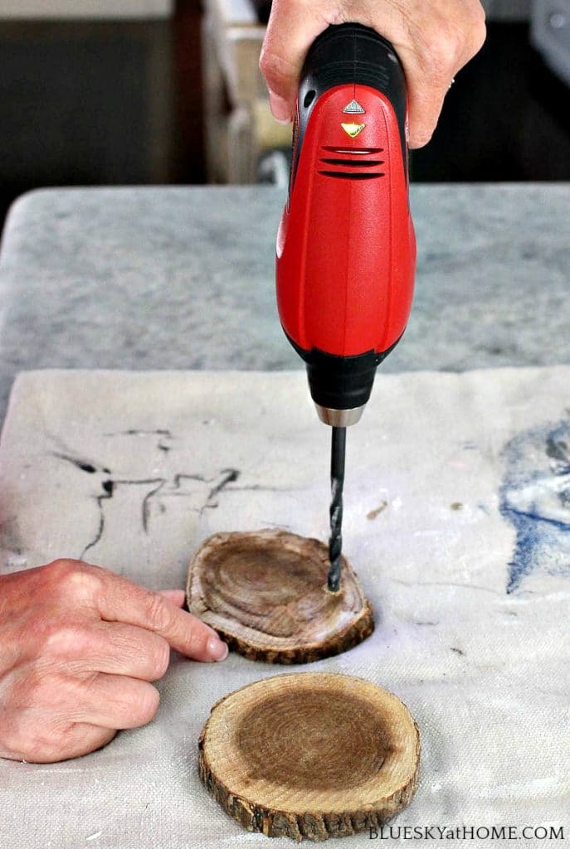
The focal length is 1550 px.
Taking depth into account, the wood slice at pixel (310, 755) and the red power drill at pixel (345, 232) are 22.6 cm apart.
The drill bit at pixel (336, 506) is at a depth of 77.6 cm.
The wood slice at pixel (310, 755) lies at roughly 67.2 cm from the camera.
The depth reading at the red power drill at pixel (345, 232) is 66.4 cm.
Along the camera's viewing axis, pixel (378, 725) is 68.6 cm out.
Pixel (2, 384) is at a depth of 94.8 cm.
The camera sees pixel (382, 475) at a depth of 87.3 cm.
